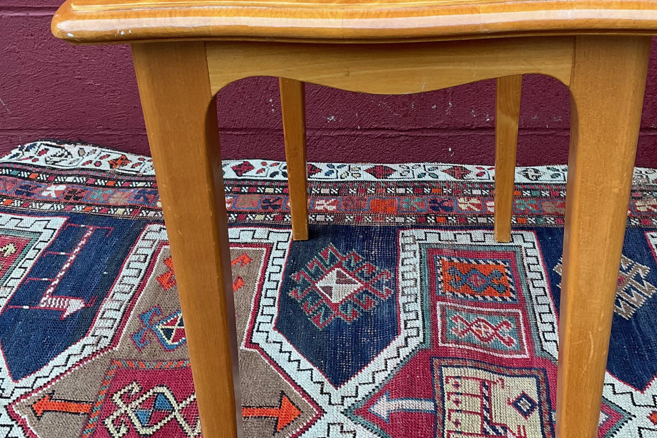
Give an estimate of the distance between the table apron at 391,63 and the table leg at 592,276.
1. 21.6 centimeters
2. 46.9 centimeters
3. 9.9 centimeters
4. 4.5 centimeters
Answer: 1. 21.6 centimeters
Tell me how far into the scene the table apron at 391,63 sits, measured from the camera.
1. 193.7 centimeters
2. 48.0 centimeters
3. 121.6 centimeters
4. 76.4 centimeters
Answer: 4. 76.4 centimeters
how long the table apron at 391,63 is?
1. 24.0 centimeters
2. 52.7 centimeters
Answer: 1. 24.0 centimeters
